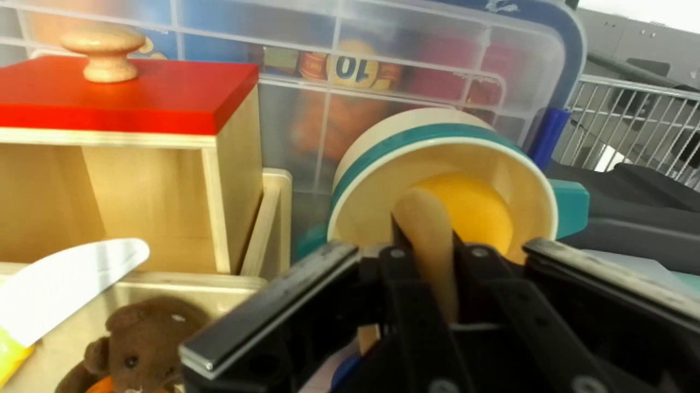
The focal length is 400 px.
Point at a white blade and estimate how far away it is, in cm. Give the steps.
Pixel: (74, 286)
Opposite edges: (51, 255), (86, 303)
Apparent span = √((86 - 51)² + (303 - 255)²) = 59 px
True span ≈ 2.4 cm
Distance = focal length × true span / apparent span = 400 × 2.4 / 59 = 16.3 cm
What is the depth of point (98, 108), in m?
0.145
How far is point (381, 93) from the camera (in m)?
0.243
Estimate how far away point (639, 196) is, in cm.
56.6
